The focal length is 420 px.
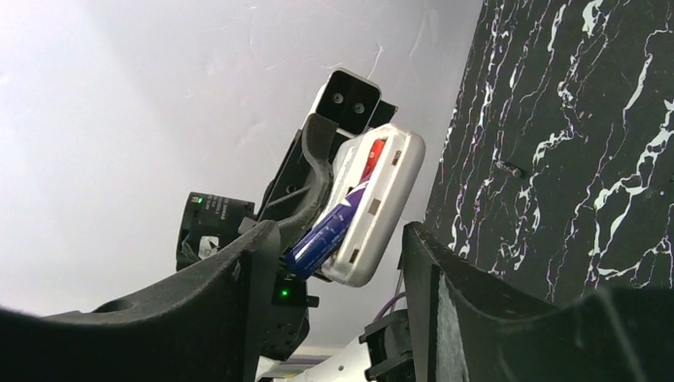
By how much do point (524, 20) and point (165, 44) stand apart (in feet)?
1.649

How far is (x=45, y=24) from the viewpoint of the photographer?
1.945ft

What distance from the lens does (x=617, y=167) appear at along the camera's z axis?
356mm

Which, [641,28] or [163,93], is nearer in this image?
[641,28]

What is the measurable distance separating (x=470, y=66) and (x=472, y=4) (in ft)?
0.343

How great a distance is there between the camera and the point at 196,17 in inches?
24.19

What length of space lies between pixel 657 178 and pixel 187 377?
0.375 m

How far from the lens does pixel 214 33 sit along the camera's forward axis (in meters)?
0.625

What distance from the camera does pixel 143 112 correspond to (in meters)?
0.648

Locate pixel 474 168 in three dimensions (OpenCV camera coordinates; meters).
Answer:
(0.199, -0.032, 0.599)

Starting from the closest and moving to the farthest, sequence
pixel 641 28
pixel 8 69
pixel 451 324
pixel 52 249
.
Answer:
pixel 451 324
pixel 641 28
pixel 8 69
pixel 52 249

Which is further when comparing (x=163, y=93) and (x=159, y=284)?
(x=163, y=93)

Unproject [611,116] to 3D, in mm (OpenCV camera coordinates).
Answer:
(252, -69, 369)

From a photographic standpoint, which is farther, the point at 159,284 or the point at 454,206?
the point at 454,206

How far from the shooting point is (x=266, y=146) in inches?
27.18

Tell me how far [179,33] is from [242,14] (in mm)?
96

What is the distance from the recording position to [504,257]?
1.634 feet

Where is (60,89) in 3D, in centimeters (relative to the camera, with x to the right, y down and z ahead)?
(-39.9, -14.6, 62.3)

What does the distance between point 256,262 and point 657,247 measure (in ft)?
1.088

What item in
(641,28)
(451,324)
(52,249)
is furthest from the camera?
(52,249)

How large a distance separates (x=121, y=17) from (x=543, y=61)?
0.569 metres

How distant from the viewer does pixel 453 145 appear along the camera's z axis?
67.3 centimetres

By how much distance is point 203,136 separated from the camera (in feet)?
2.203
